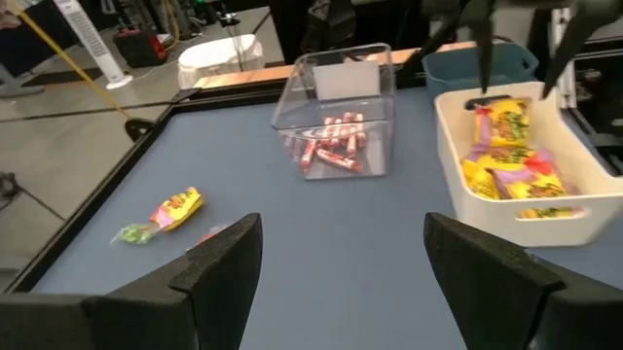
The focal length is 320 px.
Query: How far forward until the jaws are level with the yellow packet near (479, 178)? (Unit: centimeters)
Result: Still 22.5 cm.
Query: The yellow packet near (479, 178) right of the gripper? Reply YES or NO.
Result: YES.
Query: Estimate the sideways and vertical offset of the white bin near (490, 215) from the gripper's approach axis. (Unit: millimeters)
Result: Shift 151 mm right and 75 mm down.
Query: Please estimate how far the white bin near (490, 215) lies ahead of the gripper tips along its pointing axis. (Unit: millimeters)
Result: That'd be 162 mm.
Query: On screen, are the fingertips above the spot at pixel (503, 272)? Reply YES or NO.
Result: YES.
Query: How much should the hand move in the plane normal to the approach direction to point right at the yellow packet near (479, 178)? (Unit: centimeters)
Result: Go 16.9 cm right and 6.2 cm down.
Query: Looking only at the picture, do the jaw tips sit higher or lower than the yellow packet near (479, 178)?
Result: In the picture, the jaw tips appear lower than the yellow packet near (479, 178).
